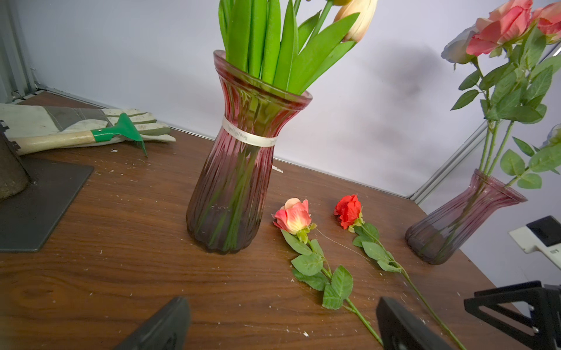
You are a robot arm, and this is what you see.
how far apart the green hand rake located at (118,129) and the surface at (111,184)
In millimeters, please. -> 92
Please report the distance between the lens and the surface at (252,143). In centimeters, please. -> 20.1
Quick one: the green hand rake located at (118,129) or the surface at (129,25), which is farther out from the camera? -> surface at (129,25)
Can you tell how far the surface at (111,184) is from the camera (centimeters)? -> 29.1
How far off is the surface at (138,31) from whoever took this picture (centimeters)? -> 39.1
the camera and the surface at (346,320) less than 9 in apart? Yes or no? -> no
